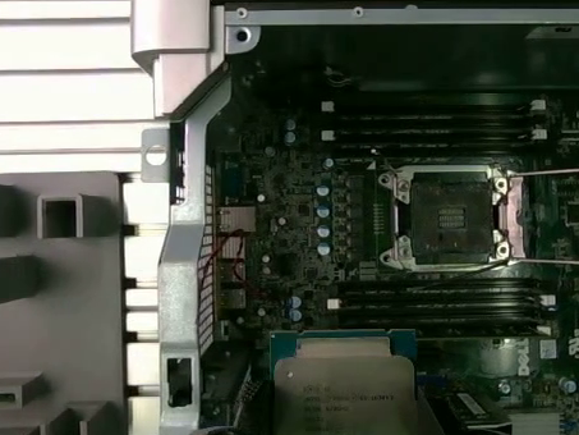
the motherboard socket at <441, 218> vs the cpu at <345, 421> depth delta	0.203 metres
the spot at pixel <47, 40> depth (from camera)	0.391 metres
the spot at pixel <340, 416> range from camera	0.153 metres
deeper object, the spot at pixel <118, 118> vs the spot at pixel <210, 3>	the spot at pixel <118, 118>
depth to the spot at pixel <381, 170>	0.359 metres
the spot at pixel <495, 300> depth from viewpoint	0.352 metres
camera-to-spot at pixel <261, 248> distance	0.361 metres
